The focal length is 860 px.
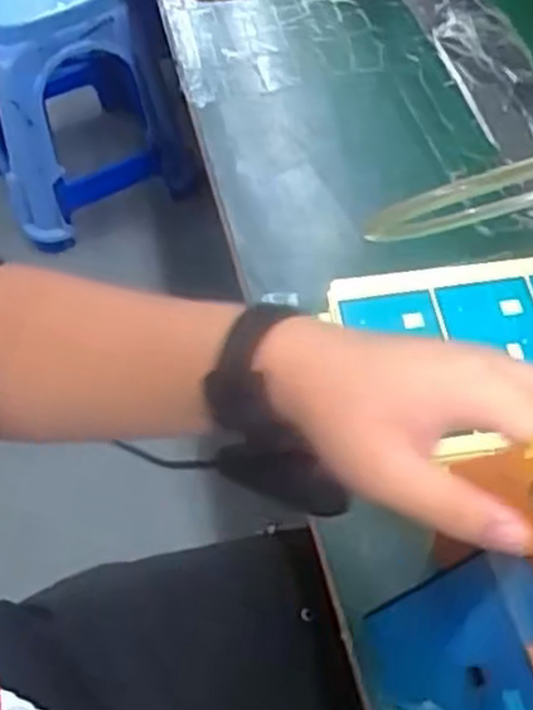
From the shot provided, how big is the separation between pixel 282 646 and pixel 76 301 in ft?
1.034

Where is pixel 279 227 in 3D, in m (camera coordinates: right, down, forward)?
(0.011, -0.114, 0.760)

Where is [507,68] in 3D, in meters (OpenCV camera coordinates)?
(0.243, -0.290, 0.856)

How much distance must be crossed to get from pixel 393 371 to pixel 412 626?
0.198 m

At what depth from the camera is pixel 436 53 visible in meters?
0.879

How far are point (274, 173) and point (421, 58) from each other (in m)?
0.228

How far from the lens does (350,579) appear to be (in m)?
0.565

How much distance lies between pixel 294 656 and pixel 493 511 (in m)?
0.349

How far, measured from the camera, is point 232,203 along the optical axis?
0.797m

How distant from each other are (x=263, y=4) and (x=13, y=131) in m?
0.846

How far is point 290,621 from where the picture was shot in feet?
2.150

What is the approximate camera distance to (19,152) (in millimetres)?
1691

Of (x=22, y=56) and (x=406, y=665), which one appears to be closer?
(x=406, y=665)

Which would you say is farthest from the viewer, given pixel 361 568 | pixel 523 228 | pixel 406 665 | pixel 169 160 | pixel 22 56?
pixel 169 160

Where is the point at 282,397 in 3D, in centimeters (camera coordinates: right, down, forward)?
(0.7, 1.9, 39.0)

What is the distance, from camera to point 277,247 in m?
0.754

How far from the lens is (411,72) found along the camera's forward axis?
34.46 inches

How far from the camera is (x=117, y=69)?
1674mm

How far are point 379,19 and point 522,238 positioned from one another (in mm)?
347

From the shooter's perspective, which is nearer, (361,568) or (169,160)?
(361,568)

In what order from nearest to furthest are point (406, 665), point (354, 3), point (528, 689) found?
point (528, 689), point (406, 665), point (354, 3)

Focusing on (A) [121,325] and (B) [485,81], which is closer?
(A) [121,325]

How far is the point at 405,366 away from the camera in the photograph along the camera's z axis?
365mm
